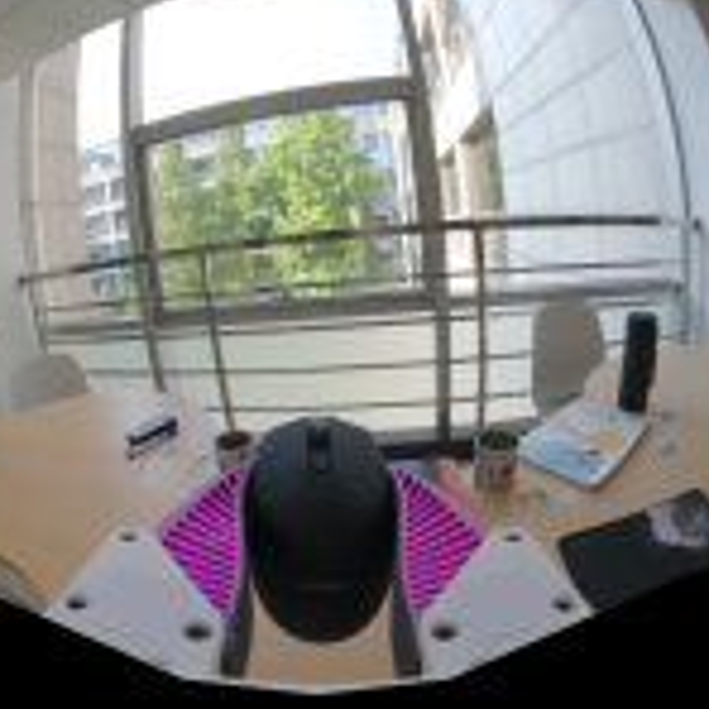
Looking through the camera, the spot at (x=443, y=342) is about 1.99 metres away.
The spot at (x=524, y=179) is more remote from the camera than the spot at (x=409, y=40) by 0.61 metres.
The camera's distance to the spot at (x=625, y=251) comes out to 1.80 metres.
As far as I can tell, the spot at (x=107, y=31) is 1.67 metres from the camera.
